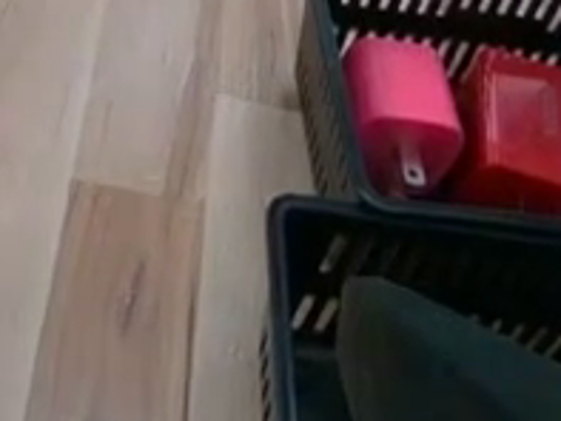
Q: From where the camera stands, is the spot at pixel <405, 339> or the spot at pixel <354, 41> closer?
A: the spot at pixel <405, 339>
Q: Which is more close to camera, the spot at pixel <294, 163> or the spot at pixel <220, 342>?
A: the spot at pixel <220, 342>
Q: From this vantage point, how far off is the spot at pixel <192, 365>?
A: 271 mm
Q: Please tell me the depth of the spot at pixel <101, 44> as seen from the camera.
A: 333 mm
